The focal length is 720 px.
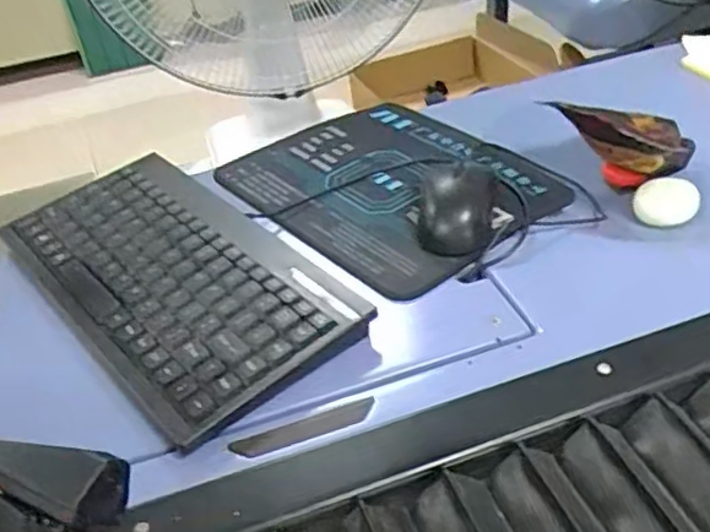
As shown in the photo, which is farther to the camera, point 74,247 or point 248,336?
point 74,247

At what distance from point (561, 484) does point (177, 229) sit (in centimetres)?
32.4

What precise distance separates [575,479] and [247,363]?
197mm

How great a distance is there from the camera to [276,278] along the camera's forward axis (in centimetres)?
48.2

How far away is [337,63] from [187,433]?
30.40 inches

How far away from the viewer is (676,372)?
1.417 ft

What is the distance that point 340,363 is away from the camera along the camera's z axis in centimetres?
45.1

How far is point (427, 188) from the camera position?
1.833 ft

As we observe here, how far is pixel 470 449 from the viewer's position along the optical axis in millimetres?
397

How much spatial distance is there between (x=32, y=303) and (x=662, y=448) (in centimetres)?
44.7

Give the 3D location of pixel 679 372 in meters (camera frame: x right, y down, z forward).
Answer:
(0.197, 0.064, 0.432)

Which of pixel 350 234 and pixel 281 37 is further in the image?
pixel 281 37

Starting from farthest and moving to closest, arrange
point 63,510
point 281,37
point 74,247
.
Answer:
point 281,37, point 74,247, point 63,510

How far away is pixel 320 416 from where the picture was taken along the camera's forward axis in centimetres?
42.3

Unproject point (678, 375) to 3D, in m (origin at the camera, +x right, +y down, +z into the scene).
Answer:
(0.196, 0.066, 0.430)

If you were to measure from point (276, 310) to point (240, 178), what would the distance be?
0.212m

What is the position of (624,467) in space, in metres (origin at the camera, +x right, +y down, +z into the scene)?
(0.148, 0.111, 0.392)

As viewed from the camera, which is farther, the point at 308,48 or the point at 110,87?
the point at 110,87

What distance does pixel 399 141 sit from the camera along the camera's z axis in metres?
0.671

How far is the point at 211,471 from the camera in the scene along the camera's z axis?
39.7 centimetres

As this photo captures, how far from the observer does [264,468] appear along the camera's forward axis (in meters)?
0.390

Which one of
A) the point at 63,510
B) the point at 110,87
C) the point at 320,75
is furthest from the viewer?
the point at 110,87

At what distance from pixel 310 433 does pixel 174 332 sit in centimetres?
11.2
